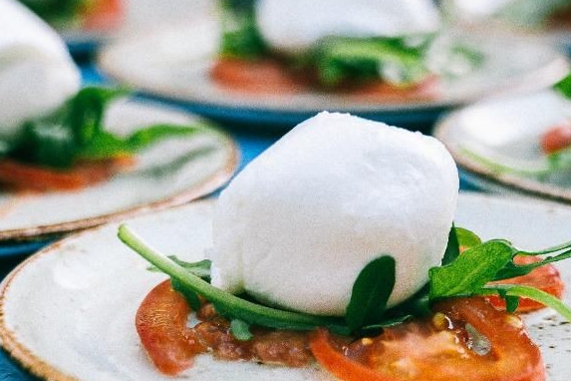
### Does the width of the white cheese ball near 334,214 exceed 0.024 m? Reply YES or NO.
YES.

### How far from the camera would you say the appetizer portion near 364,275 is in m?
0.448 m.

### how far apart the appetizer portion near 364,275 and the white cheese ball near 334,214
Give it in m.
0.015 m.

